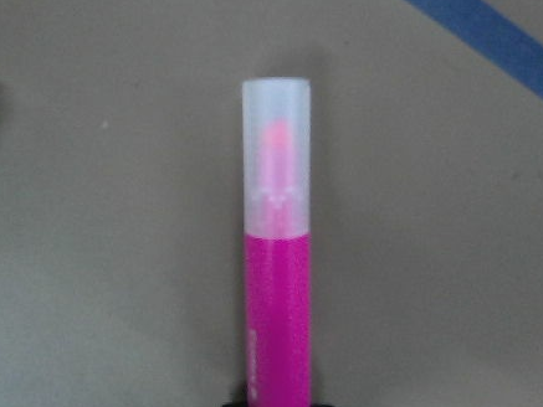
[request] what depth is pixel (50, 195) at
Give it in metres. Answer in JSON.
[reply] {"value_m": 0.138}
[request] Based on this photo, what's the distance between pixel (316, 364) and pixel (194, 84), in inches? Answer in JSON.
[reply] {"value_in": 3.0}
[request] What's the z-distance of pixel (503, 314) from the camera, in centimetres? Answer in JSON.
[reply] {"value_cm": 15.2}
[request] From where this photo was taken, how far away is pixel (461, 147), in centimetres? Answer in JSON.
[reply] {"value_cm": 14.5}
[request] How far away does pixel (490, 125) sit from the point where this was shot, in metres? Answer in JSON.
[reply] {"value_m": 0.145}
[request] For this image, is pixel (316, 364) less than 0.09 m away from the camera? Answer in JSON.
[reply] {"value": false}
